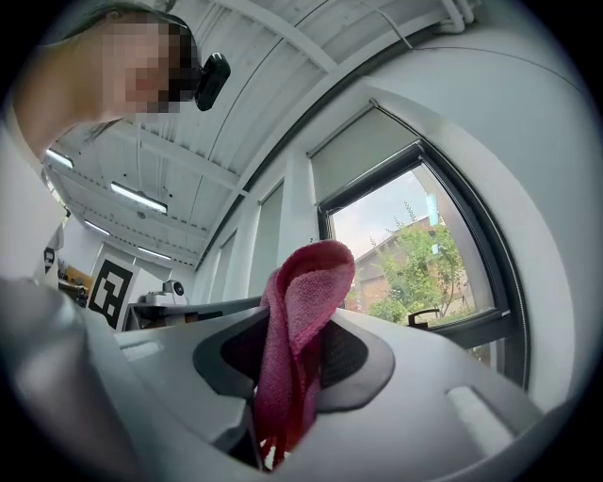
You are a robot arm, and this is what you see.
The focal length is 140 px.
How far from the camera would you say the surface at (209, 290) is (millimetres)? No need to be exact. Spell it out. Two thousand four hundred ten millimetres.
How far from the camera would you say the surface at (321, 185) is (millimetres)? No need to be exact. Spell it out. Nine hundred seventy-five millimetres.
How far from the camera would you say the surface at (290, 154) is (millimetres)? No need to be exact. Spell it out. One thousand eighty-three millimetres.
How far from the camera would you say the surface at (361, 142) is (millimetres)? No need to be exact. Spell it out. Eight hundred nineteen millimetres.
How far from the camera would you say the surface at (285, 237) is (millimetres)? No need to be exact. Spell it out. Six hundred ninety-one millimetres.
